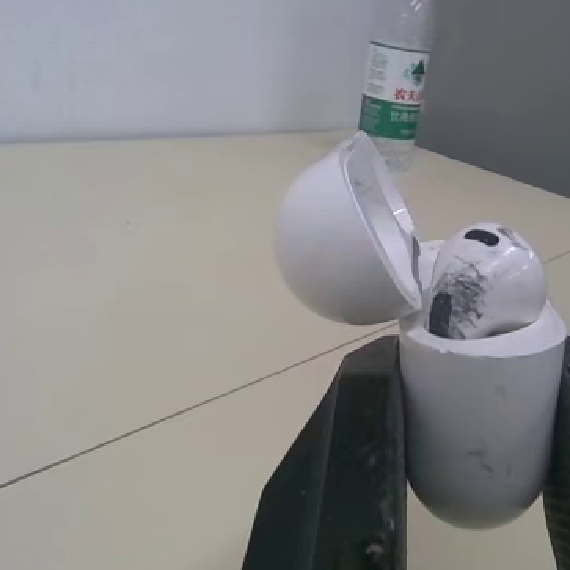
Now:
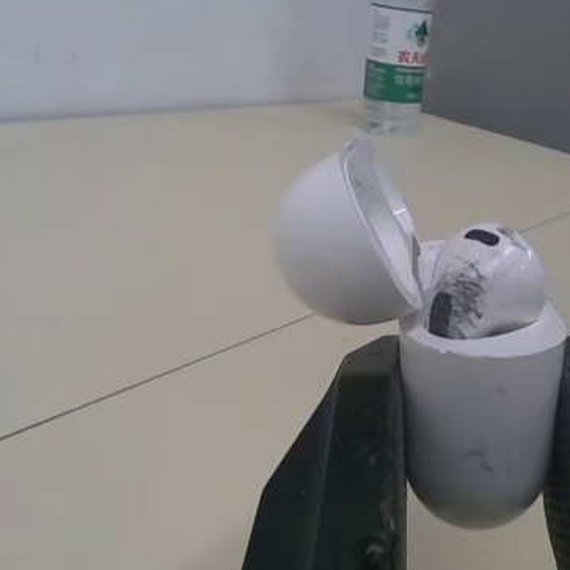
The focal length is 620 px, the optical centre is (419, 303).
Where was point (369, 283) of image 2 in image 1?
moved
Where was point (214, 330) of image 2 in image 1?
[215, 373]
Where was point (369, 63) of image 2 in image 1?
[366, 99]
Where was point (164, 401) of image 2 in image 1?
[166, 447]
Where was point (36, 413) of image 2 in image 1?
[37, 458]
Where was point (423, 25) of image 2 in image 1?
[420, 65]
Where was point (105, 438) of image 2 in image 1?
[108, 487]
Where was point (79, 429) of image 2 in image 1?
[81, 476]
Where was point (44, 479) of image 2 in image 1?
[47, 530]
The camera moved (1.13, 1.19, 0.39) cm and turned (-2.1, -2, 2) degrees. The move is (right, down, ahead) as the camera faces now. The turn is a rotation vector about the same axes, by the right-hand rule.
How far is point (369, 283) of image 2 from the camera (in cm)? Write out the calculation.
Same point in image 1: it moved, so can't triangulate
Depth by eye ≈ 7.0 cm
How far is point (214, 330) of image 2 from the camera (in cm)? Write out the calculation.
Same point in image 1: (215, 373)
Lens distortion: small
With the camera's turn undone = (215, 373) rotated by (2.1, 2, -2) degrees = (242, 356)
Disparity in x = 242 - 214 = 28 px
Pixels from centre = 242 - 419 = -177 px
Depth = (focal length · move right - pixels from centre · move ahead) / disparity = (620 · 1.13 - (-177) · 0.39) / 28 = (700.6 - (-69.03)) / 28 = 769.63 / 28 = 27.5 cm
